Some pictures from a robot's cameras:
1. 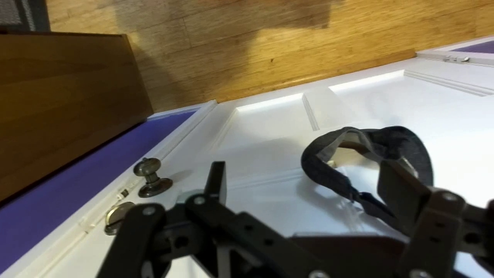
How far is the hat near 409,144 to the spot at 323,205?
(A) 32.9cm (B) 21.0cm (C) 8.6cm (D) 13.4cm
D
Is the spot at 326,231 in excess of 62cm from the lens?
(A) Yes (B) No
B
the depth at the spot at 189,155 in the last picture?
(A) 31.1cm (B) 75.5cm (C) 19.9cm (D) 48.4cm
B
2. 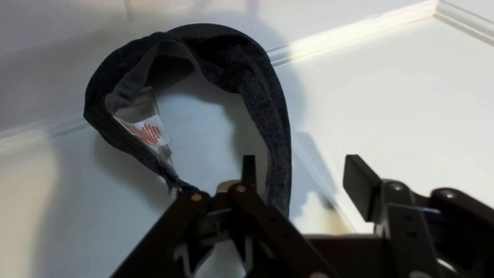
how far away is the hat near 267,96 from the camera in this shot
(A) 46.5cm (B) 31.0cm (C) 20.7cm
C
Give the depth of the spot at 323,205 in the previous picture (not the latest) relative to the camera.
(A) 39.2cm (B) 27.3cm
A
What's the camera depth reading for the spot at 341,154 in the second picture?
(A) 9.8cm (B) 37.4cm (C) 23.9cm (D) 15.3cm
C
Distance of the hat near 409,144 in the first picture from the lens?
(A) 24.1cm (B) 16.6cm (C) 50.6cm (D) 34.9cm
D
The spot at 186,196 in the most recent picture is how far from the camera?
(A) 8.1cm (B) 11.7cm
B
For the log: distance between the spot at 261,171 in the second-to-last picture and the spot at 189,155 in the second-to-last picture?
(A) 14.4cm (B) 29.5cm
B
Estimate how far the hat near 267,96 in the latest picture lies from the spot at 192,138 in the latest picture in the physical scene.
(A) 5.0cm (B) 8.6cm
B
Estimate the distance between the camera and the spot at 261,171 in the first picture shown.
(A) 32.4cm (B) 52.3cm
B
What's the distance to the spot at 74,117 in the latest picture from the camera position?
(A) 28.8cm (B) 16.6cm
A
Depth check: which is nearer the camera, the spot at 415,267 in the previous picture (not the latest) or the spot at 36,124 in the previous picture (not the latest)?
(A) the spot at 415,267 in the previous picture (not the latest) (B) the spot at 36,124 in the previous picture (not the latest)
A
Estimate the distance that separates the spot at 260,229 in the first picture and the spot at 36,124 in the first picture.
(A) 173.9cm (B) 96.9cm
B
